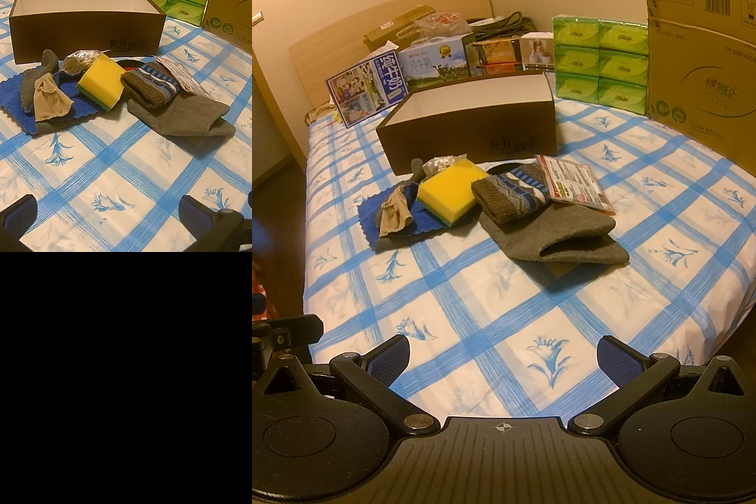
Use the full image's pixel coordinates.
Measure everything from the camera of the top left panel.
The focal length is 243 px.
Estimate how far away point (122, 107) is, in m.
0.444
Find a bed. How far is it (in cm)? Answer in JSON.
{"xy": [83, 179], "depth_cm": 34.4}
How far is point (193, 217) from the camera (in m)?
0.115
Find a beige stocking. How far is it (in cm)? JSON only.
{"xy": [50, 98], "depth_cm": 36.8}
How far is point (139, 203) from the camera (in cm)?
32.9
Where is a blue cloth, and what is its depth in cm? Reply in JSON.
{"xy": [12, 98], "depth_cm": 41.0}
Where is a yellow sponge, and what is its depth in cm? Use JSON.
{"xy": [102, 80], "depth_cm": 39.1}
